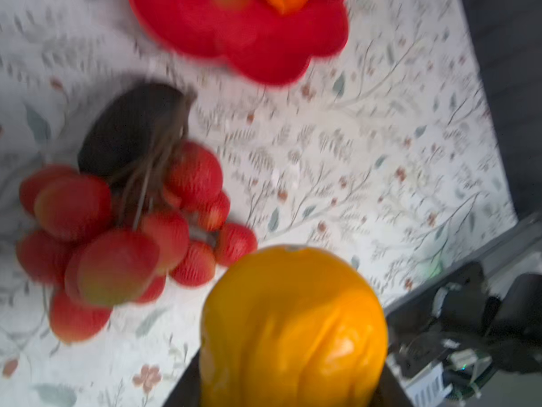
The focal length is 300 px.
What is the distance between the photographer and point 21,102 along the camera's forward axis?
220mm

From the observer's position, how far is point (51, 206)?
6.71 inches

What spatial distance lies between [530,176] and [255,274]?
0.666 meters

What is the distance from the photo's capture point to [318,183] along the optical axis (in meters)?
0.330

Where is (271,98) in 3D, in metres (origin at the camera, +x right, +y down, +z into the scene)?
(0.001, -0.104, 0.311)

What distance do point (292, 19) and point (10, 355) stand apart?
0.358 metres

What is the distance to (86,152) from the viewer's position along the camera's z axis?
0.207 metres

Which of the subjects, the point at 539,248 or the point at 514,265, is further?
the point at 539,248

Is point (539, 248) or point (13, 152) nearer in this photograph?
point (13, 152)

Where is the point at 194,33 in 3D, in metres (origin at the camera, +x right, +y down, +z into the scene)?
(-0.070, -0.147, 0.270)

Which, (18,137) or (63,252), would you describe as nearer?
(63,252)

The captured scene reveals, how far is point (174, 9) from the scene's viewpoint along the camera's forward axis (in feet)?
0.866

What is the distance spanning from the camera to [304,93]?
12.96 inches

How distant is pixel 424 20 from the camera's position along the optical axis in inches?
17.19

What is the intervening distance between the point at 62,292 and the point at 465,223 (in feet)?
1.594

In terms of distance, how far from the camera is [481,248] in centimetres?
45.4

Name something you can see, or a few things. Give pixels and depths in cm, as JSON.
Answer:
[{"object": "avocado", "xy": [129, 128], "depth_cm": 20.7}, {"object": "yellow fruit", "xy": [291, 346], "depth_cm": 6.2}, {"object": "grapes", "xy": [115, 235], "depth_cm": 16.6}]

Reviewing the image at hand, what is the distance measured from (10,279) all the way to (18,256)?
1.22 inches
